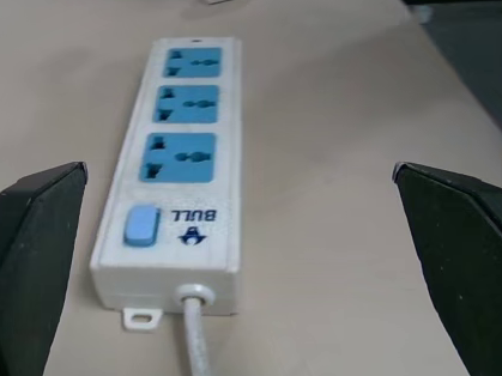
**Question:** check: width of the power strip < 3.6 centimetres?
**Answer:** no

**Question:** Camera-to-power strip range? I need it in cm.
**Answer:** ~16.8 centimetres

